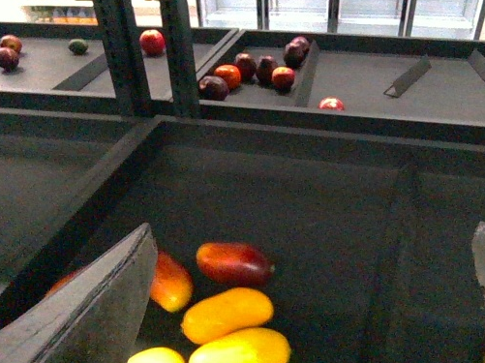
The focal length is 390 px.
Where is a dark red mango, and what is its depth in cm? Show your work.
Pixel: (234, 263)
Endpoints: (197, 264), (271, 264)
Apparent span = 271 − 197 = 74 px
Actual span ≈ 11.2 cm
Distance = focal length × actual span / apparent span = 390 × 11.2 / 74 = 59.0 cm
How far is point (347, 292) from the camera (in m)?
0.569
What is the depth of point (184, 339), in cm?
50.9
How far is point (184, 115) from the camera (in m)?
0.933
